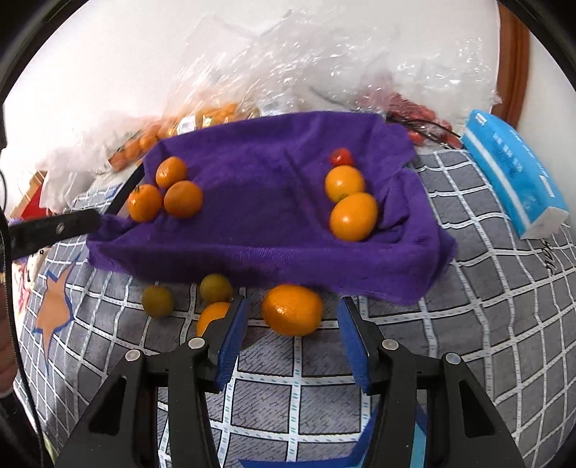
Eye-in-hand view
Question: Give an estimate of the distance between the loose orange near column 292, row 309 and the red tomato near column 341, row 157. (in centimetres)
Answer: 14.9 centimetres

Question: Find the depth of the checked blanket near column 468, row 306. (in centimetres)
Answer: 11.3 centimetres

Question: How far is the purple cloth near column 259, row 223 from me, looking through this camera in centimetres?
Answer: 18.6 centimetres

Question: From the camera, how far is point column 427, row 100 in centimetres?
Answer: 24.6 centimetres

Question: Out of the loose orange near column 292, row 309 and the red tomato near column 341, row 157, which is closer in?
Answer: the loose orange

